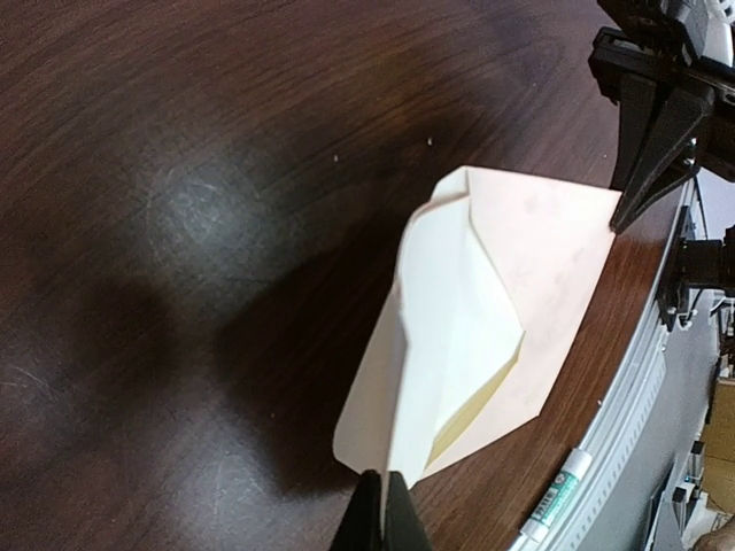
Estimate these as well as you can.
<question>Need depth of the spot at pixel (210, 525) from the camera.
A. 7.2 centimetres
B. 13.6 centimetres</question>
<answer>B.</answer>
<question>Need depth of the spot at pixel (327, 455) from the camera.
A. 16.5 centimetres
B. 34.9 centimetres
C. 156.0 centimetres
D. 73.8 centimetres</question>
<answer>A.</answer>
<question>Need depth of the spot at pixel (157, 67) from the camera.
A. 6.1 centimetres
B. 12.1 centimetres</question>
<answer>B.</answer>
